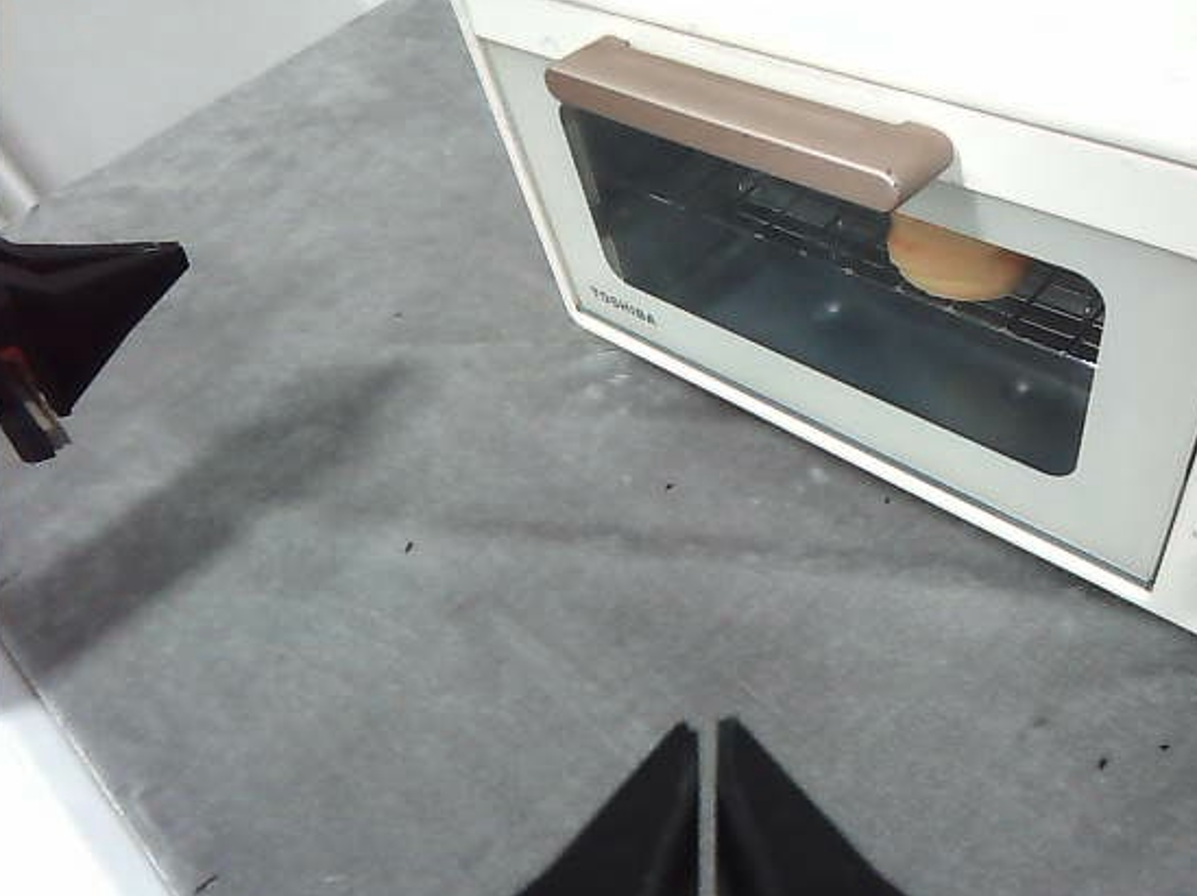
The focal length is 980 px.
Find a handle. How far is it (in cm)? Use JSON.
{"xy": [748, 125], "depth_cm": 27.9}
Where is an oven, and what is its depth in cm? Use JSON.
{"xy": [905, 282], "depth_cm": 34.8}
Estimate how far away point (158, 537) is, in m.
0.497
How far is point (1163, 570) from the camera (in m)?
0.328
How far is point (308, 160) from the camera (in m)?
0.705
